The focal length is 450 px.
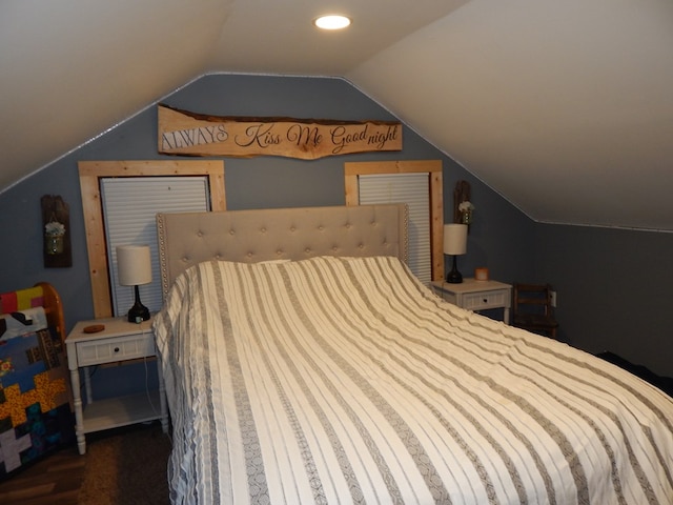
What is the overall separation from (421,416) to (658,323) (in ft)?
7.70

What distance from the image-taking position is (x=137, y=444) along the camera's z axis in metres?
2.60

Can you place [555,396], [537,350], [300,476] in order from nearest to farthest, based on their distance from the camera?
1. [300,476]
2. [555,396]
3. [537,350]

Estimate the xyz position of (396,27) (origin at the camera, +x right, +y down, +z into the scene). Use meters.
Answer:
(0.29, -1.09, 2.19)

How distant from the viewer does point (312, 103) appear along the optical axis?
3.15m

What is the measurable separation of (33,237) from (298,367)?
6.26ft

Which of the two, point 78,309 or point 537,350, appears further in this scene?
point 78,309

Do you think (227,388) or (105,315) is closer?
(227,388)

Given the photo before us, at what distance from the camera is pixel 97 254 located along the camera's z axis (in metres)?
2.76

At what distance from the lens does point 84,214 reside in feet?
8.86

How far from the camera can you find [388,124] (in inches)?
131

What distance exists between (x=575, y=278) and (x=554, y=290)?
0.25 m

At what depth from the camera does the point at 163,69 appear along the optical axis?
2182mm

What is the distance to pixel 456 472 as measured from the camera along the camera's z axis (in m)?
1.11

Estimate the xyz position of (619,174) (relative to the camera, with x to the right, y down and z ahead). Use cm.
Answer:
(157, -43, 250)

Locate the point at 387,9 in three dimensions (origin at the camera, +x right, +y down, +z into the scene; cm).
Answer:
(22, -106, 197)

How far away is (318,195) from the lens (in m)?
3.22

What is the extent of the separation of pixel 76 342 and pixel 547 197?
125 inches

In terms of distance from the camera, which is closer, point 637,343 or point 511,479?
point 511,479

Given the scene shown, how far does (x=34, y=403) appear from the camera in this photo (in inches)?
93.8

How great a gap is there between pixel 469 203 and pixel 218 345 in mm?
2296

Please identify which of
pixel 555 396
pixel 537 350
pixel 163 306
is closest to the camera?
pixel 555 396

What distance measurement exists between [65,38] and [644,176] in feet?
8.66
